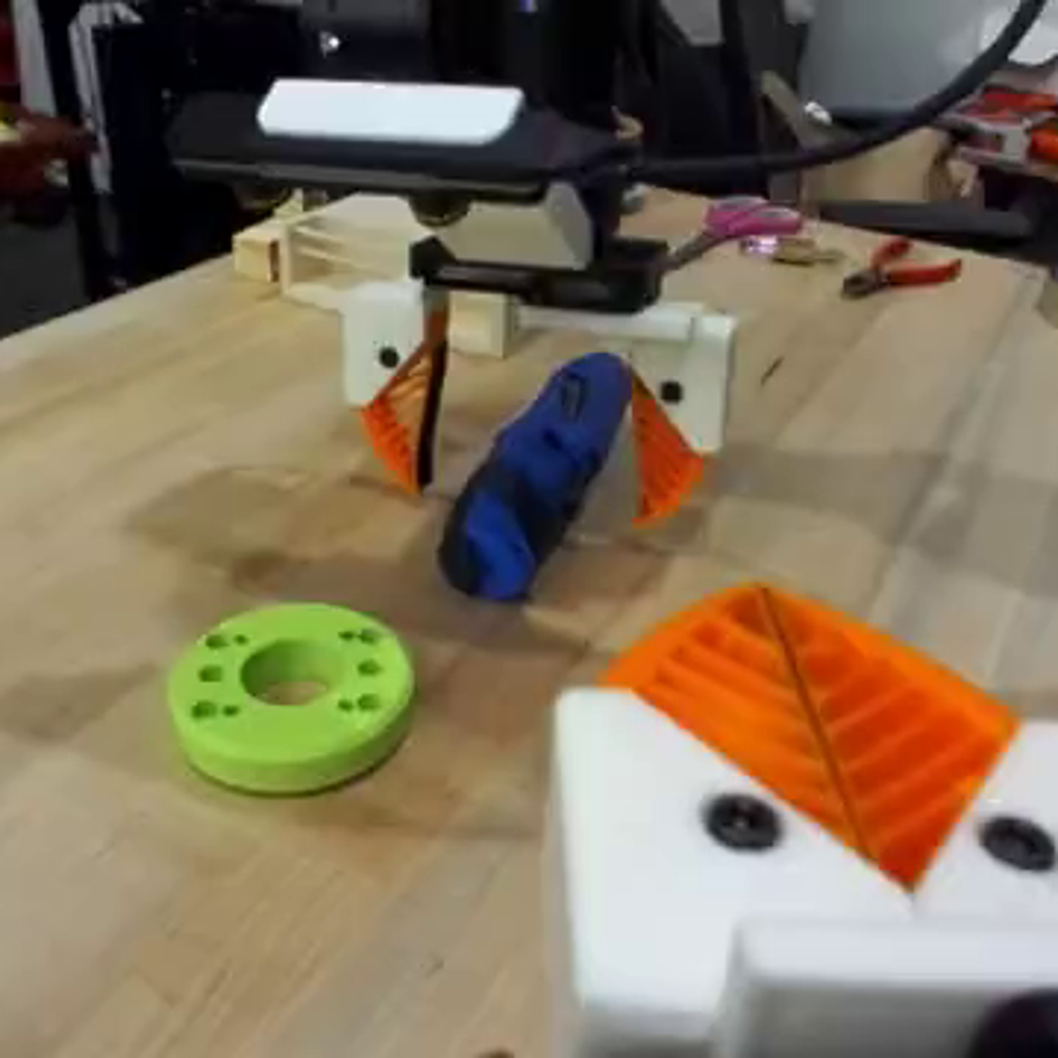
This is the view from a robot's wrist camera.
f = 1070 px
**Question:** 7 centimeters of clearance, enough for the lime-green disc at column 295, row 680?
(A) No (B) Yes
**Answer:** (A) No

